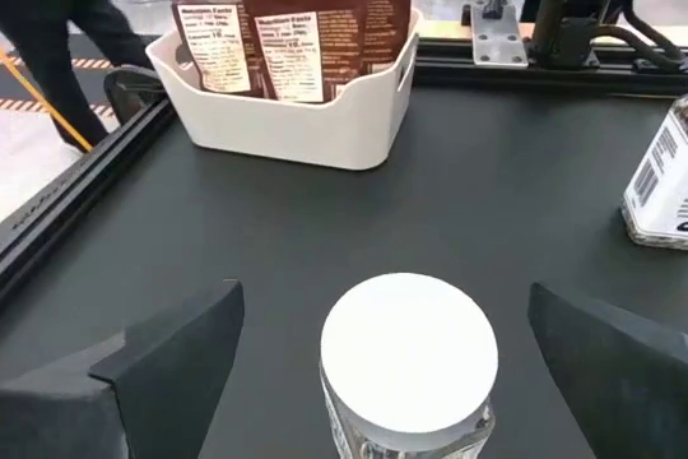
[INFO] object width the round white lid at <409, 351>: 4.3 centimeters
